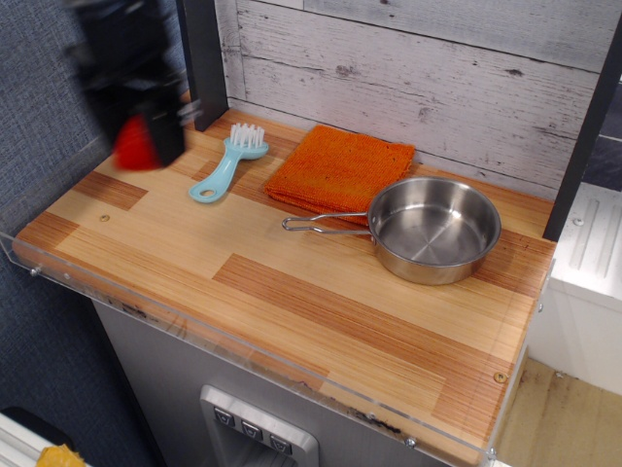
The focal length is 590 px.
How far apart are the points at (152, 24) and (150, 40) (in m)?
0.009
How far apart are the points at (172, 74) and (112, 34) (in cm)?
3.9
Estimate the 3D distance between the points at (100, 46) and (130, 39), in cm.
1.8
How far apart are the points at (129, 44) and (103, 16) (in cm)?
2.3
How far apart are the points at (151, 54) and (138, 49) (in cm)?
1.1
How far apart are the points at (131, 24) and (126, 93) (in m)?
0.047
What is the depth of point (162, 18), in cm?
36.1
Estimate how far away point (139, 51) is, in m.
0.353
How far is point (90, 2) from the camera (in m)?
0.318
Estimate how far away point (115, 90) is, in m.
0.379
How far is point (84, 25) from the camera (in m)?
0.341
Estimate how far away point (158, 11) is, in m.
0.356
